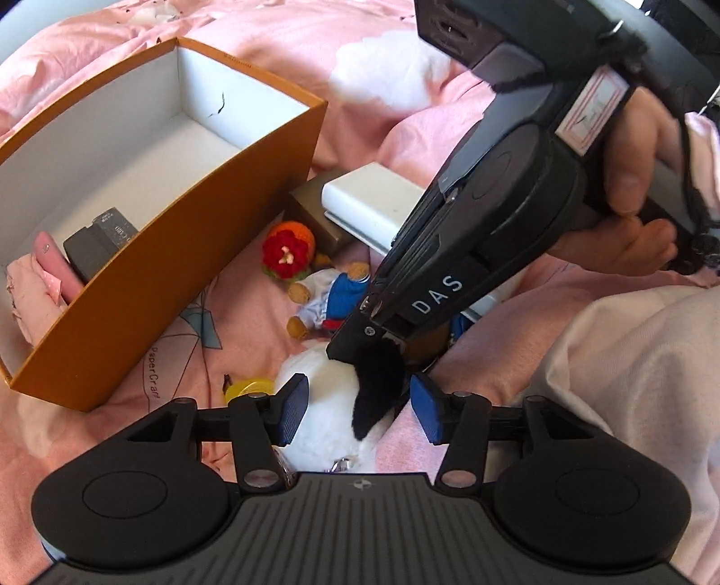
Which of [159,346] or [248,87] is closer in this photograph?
[159,346]

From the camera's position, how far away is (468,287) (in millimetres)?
86

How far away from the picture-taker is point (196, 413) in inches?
3.34

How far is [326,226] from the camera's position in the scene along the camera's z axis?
0.866 ft

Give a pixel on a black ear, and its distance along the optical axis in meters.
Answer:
(378, 392), 0.150 meters

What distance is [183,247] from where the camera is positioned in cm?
20.6

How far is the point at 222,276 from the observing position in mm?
274

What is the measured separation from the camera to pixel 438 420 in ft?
0.32

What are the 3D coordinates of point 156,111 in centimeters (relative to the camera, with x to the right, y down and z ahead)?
(-24.6, -22.7, 30.1)

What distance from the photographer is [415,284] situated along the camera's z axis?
9.6cm

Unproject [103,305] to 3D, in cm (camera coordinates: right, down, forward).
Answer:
(-15.3, 0.3, 15.7)

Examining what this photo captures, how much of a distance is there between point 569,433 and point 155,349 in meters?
0.27

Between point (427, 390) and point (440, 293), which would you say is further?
point (427, 390)

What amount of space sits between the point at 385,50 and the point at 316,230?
22.3 centimetres

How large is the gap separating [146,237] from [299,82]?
0.866 feet

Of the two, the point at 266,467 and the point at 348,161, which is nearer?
the point at 266,467

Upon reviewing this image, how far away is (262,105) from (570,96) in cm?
29.6

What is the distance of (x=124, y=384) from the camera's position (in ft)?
0.69

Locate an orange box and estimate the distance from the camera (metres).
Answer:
(149, 288), 0.193 metres
